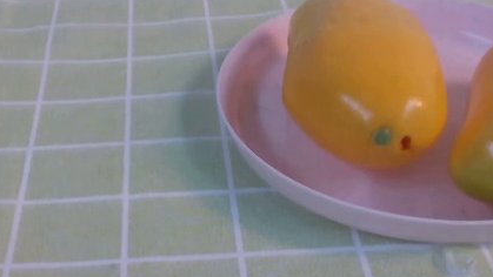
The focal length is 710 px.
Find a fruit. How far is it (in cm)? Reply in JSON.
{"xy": [365, 75], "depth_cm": 28.9}
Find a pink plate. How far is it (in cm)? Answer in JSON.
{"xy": [259, 127], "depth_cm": 35.5}
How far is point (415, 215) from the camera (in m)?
0.304
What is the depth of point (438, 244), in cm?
29.2
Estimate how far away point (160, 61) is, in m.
0.413
